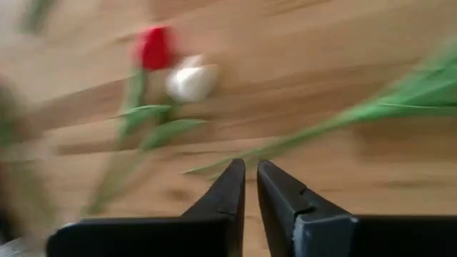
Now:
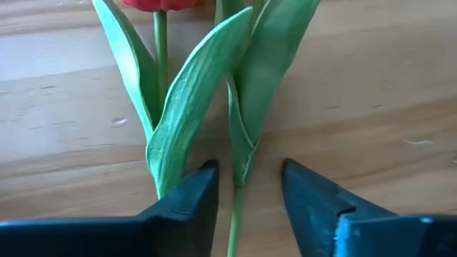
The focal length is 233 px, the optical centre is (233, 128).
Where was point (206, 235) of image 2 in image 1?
on the gripper
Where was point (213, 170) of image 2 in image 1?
on the gripper
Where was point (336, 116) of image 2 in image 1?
out of view
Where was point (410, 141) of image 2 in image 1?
out of view
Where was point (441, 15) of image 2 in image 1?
out of view
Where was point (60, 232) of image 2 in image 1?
on the gripper
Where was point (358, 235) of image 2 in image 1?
on the gripper
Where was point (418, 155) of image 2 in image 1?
out of view
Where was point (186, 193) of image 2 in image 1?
on the gripper
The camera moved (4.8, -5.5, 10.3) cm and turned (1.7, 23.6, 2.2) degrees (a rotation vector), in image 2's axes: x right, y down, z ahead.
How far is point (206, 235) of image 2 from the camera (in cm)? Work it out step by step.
Match in image 1: it moves with the camera, so can't triangulate
Depth ~ 7.3 cm
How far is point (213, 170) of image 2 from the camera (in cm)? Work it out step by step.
Match in image 1: it moves with the camera, so can't triangulate
Depth ~ 8.8 cm
